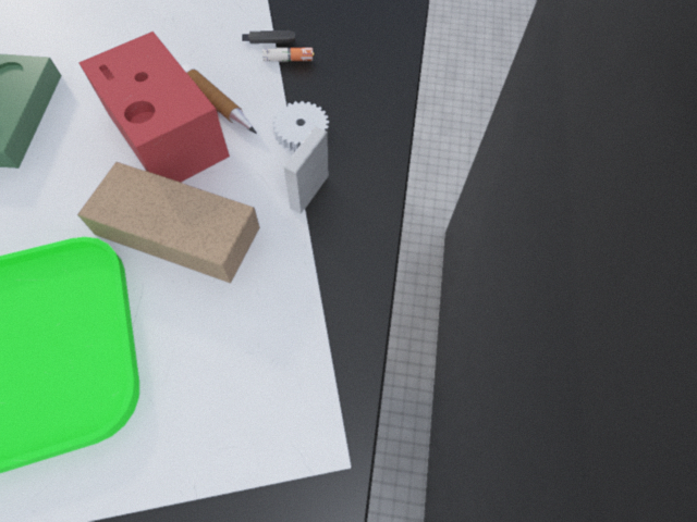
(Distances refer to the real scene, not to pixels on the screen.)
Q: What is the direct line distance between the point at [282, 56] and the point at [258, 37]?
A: About 3 cm
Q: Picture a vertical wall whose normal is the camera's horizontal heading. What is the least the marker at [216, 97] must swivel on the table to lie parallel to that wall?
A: About 45°
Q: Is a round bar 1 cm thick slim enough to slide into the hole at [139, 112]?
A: Yes
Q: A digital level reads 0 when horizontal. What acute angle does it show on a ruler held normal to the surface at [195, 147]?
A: About 0°
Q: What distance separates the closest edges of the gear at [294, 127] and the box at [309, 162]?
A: About 2 cm
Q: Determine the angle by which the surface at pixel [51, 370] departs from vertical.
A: About 90°
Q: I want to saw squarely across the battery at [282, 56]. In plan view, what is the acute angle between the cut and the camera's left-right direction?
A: About 84°
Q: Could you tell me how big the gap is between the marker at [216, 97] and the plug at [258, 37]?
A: About 5 cm
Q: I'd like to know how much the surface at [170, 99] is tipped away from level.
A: About 0°
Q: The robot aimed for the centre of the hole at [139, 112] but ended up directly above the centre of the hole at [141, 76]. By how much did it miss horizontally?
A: About 3 cm
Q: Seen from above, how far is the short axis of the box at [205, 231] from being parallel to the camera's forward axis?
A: About 20°
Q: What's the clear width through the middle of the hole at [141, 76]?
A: About 1 cm
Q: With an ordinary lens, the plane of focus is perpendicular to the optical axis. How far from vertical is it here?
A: About 63°
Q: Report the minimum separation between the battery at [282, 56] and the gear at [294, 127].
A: About 6 cm
